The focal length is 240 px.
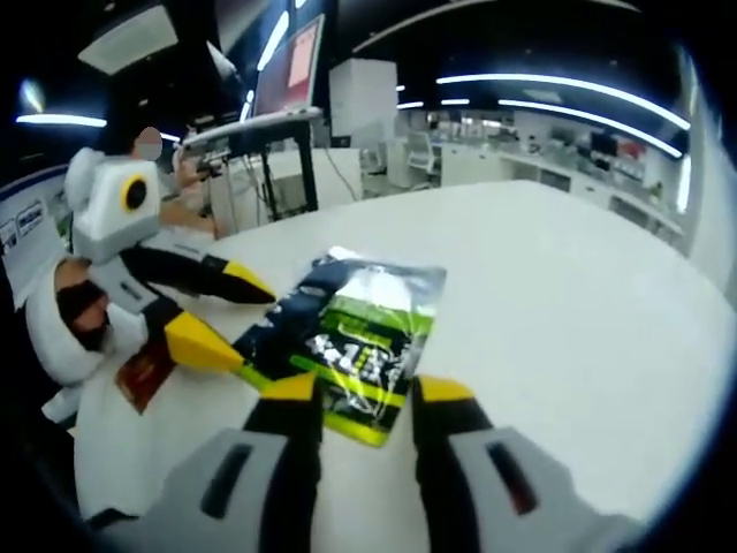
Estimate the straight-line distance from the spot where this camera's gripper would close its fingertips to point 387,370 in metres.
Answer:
0.004

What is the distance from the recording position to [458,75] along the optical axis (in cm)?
349.3

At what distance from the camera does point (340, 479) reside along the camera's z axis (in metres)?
0.080

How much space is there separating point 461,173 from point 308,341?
2.843 m

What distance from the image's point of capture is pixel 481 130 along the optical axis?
12.984 ft

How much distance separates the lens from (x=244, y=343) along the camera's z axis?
15.1cm

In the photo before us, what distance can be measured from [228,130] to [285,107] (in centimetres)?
18.4

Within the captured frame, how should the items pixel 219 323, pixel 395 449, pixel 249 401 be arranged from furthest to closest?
pixel 219 323
pixel 249 401
pixel 395 449

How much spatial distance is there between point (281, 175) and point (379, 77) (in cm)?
365.0

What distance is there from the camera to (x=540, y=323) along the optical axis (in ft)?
0.494

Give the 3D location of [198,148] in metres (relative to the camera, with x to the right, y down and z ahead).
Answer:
(-0.284, -0.210, 0.290)

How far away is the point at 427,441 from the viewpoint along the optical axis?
65 millimetres

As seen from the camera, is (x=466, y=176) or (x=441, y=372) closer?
(x=441, y=372)

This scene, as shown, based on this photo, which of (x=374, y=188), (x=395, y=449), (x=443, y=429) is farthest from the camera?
(x=374, y=188)

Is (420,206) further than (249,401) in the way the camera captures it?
Yes

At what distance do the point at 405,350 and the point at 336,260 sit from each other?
4.98 inches

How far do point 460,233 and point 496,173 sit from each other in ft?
7.817

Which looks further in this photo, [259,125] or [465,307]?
[259,125]

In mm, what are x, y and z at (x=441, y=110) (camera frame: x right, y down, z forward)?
(1612, -3580, 4243)

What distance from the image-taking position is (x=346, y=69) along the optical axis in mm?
3266

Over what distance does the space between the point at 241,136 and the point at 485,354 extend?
20.85 inches

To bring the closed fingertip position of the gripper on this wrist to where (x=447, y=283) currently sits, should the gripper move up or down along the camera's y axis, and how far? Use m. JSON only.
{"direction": "up", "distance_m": 0.046}

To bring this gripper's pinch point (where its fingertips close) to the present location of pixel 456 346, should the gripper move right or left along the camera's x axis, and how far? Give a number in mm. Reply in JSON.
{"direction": "right", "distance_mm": 46}

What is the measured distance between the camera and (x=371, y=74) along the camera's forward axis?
3.355 meters

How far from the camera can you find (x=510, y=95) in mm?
3207

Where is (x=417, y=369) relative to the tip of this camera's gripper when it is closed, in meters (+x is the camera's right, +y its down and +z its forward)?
(0.018, 0.002, 0.006)

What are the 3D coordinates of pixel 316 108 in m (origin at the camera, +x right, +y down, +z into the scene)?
(-0.101, -0.320, 0.383)
